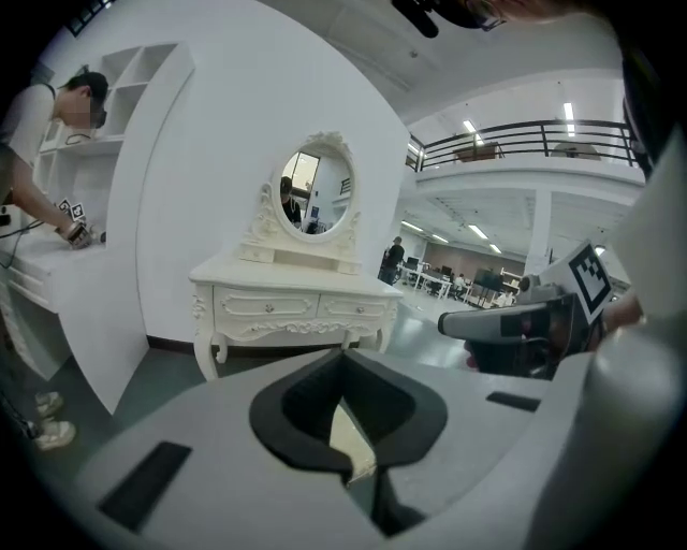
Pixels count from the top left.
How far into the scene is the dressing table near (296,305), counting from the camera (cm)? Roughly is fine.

Close to 63 cm.

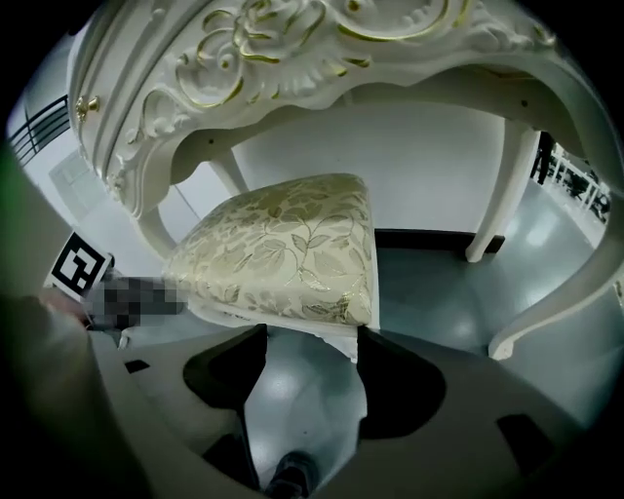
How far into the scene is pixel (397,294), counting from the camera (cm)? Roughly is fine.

Close to 48 cm.

